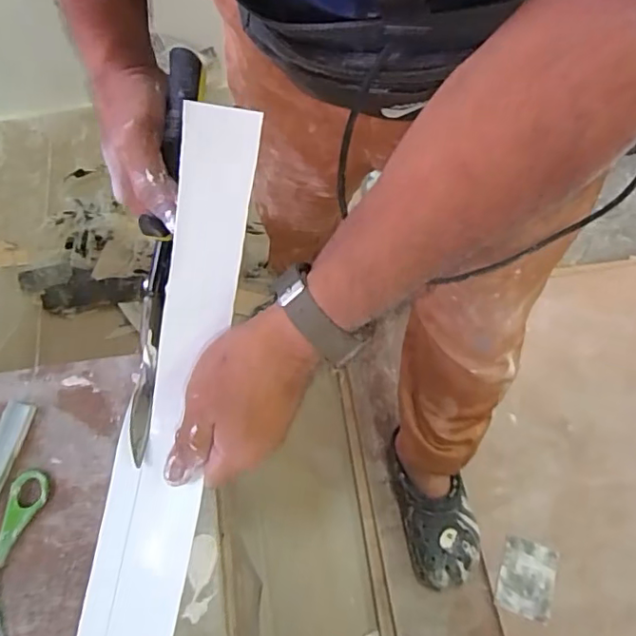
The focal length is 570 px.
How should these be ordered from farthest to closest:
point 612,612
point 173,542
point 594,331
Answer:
point 594,331 → point 612,612 → point 173,542

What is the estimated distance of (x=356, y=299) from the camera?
0.280m

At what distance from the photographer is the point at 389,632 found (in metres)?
0.887

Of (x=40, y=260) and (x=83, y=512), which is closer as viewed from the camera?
(x=83, y=512)

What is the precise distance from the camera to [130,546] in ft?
1.135

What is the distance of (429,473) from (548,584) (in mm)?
240

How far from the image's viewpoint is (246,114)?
0.968ft

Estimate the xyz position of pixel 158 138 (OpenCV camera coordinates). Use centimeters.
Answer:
(-9.2, -10.4, 31.5)

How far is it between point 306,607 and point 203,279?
0.752m

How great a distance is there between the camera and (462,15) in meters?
0.322

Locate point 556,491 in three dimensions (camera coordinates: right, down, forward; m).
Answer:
(0.377, 0.274, 0.957)

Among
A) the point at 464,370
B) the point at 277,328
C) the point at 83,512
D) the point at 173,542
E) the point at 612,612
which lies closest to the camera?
the point at 277,328

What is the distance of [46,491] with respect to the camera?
421 millimetres

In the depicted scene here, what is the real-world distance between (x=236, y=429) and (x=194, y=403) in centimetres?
2.8

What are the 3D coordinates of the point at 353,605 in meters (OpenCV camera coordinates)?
(0.052, 0.446, 0.931)

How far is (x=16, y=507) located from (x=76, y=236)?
81.5 cm

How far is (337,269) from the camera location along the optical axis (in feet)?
0.928

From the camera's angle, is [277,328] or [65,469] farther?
[65,469]

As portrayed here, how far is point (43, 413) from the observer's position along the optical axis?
1.461ft

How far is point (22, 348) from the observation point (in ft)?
3.556

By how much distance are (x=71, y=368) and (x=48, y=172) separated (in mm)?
977

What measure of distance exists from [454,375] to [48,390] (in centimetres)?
46.2

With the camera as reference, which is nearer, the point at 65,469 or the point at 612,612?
the point at 65,469
